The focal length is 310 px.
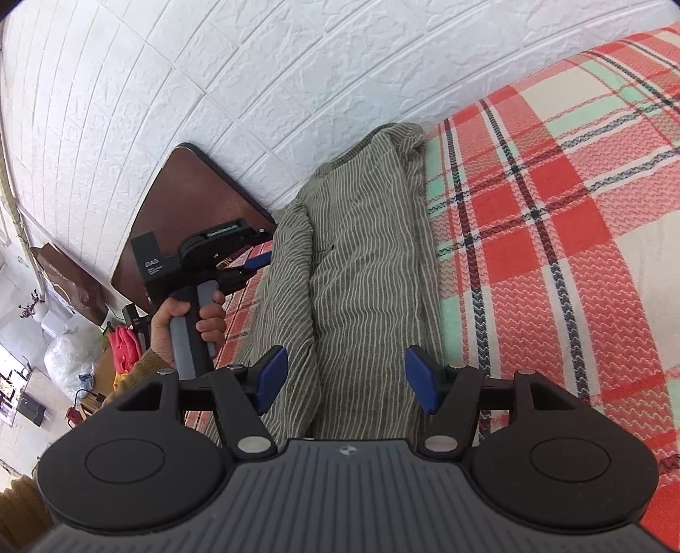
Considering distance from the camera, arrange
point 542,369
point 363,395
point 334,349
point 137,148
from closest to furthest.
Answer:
point 542,369
point 363,395
point 334,349
point 137,148

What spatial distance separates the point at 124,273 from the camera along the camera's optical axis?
3.141 ft

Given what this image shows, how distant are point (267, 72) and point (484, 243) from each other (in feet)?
1.685

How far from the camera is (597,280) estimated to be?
0.395 feet

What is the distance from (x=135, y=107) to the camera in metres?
0.530

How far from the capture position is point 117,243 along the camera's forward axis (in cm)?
86.7

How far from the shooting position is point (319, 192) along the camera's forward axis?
0.399 metres

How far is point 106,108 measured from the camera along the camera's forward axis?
0.524m

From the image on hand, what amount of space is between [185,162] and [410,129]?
526 mm

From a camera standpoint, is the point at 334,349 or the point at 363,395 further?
the point at 334,349

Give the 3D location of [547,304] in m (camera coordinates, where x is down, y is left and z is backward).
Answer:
(0.015, -0.100, -0.136)

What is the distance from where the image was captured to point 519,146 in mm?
221

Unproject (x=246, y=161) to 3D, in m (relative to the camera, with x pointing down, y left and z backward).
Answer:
(-0.244, 0.220, -0.629)

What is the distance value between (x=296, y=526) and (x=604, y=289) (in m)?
0.155

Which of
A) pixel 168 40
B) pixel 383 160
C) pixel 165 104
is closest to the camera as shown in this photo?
pixel 383 160

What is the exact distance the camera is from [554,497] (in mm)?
36

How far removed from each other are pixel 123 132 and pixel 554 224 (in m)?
0.856

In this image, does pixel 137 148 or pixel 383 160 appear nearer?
pixel 383 160

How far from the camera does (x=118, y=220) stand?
2.581 ft

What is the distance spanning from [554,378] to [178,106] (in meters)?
0.740

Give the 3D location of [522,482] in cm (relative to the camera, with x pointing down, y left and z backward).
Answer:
(3.7, -3.1, -4.1)

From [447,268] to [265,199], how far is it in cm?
57.9

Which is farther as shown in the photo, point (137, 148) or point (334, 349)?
point (137, 148)
